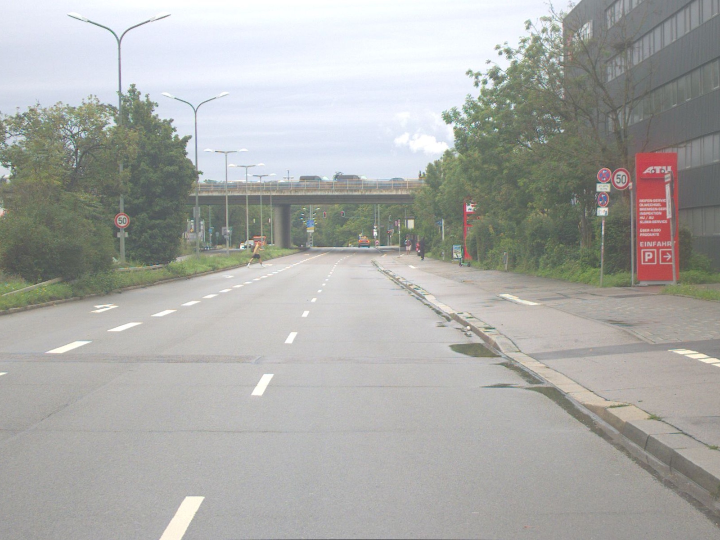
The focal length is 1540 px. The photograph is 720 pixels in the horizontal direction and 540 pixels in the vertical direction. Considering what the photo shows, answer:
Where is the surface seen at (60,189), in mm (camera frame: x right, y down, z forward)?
(-8496, -2266, 43760)

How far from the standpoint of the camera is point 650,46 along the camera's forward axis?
48776 mm

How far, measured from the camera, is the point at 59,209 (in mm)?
42237

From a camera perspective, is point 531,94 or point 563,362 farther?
point 531,94

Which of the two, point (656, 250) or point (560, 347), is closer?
point (560, 347)

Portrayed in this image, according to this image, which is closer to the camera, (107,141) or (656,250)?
(656,250)

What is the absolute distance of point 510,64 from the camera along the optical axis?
56.2 m

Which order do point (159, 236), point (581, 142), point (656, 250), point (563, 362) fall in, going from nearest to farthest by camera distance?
point (563, 362) → point (656, 250) → point (581, 142) → point (159, 236)

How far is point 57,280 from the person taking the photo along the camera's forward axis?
130 ft

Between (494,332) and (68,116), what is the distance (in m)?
25.9

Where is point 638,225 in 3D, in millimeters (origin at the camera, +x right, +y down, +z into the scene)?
(8098, -1290, 44800)

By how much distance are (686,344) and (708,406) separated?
26.4 feet

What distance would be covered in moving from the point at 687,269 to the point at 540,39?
17.2 metres

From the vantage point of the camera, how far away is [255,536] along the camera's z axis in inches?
319

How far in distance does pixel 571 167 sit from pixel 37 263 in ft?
65.0

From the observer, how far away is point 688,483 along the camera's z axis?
9935 mm

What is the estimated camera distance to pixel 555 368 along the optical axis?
19.1 metres

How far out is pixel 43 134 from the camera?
4673 cm

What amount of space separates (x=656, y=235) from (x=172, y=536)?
34628 mm

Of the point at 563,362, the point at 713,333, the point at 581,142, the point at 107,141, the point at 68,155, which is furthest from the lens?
the point at 581,142

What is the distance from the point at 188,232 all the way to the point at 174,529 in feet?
192

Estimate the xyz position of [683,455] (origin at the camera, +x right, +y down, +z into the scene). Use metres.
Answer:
(2.20, 1.25, 10.51)

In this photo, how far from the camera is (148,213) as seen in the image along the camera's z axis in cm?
6747
